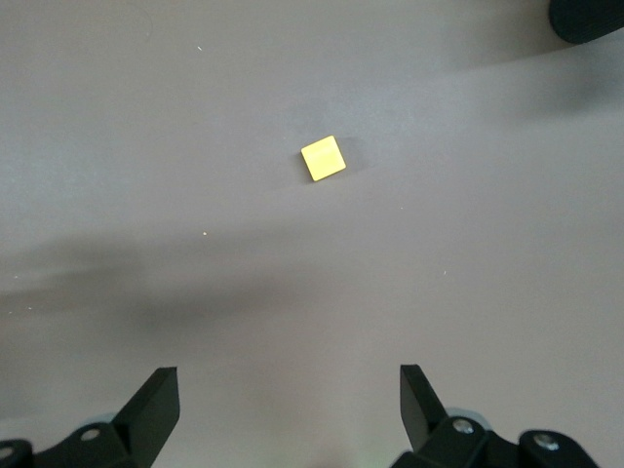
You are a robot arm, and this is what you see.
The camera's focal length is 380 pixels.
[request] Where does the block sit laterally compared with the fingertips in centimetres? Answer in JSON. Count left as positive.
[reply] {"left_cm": -2.5}
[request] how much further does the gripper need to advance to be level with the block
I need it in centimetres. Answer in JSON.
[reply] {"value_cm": 38.8}
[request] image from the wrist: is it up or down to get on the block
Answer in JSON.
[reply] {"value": "up"}
